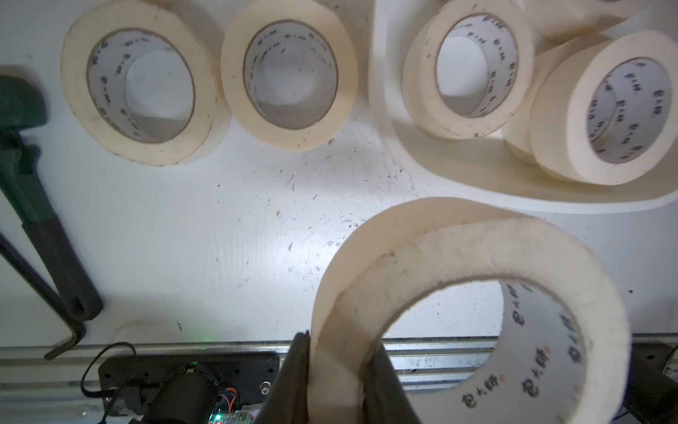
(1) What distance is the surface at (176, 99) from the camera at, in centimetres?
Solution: The depth is 22.7 centimetres.
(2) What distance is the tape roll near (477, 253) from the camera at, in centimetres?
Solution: The depth is 6.6 centimetres.
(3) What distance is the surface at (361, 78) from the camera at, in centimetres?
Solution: The depth is 24.0 centimetres.
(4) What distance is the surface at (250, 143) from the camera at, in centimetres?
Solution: The depth is 24.2 centimetres.
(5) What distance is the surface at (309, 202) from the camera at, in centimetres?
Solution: The depth is 26.2 centimetres.
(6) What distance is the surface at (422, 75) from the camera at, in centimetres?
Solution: The depth is 20.9 centimetres.
